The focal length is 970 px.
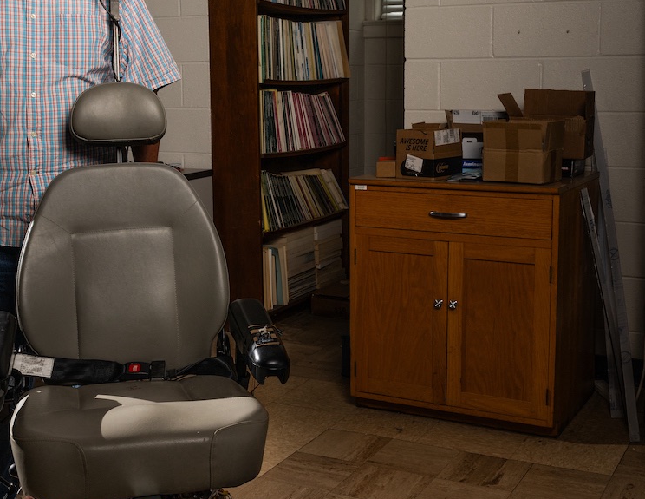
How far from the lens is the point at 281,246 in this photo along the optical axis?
14.4 ft

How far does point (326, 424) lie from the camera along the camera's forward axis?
314cm

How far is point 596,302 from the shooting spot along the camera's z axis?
348cm

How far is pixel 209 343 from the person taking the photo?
6.71 ft

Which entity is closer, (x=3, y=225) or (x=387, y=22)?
(x=3, y=225)

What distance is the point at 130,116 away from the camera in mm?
1946

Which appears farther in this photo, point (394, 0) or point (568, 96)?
point (394, 0)

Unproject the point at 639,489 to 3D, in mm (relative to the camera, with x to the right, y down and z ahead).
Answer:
(837, 635, 2688)

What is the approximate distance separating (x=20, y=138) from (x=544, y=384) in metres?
1.71

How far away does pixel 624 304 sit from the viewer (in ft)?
10.7

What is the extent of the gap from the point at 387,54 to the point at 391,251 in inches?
94.9

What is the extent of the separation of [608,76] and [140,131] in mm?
2048

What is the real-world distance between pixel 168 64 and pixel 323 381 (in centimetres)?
162

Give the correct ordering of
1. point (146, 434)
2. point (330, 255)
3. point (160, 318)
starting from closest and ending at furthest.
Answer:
point (146, 434), point (160, 318), point (330, 255)

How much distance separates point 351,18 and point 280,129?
1.17 meters

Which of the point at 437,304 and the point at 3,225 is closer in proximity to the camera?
the point at 3,225

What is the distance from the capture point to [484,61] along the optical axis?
11.8ft

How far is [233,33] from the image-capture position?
4.05m

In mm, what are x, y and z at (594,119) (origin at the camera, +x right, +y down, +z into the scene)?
(877, -423, 3205)

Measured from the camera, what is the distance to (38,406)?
1709 millimetres

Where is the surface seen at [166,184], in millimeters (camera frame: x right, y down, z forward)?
(-324, -135, 2005)

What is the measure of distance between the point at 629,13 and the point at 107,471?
8.44 feet

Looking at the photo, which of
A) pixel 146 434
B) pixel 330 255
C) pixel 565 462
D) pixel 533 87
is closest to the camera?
pixel 146 434
